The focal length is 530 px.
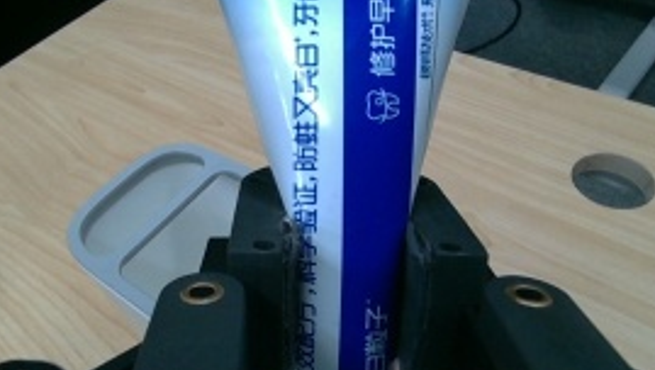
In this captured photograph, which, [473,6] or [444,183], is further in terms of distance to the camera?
[473,6]

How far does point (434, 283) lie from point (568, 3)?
1.83 metres

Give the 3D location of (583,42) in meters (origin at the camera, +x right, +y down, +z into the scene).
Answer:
(0.711, -0.398, 1.529)

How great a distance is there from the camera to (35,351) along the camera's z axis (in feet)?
1.01

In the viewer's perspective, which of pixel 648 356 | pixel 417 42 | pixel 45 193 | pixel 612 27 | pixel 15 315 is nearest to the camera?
pixel 417 42

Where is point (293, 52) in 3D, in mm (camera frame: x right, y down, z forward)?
(-5, -20, 79)

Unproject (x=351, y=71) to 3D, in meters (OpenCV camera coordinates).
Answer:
(0.003, -0.017, 0.079)

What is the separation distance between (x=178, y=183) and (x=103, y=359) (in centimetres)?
13.4

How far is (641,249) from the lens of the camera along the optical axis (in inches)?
12.71

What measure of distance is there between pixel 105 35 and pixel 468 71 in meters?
0.36

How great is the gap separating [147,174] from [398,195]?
0.612 feet

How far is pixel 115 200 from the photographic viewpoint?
235mm

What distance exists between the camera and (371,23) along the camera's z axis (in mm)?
77

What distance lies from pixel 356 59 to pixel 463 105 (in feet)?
1.17

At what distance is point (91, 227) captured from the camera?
8.79 inches

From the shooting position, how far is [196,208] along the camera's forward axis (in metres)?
0.23

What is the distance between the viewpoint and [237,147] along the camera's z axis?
1.345 feet

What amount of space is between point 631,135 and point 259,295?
0.38 meters

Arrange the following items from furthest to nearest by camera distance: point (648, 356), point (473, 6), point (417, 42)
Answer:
point (473, 6) > point (648, 356) > point (417, 42)

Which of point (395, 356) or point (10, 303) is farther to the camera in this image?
point (10, 303)

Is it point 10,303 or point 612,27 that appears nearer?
point 10,303

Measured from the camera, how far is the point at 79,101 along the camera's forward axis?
0.47m

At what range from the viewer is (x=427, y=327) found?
0.08 m
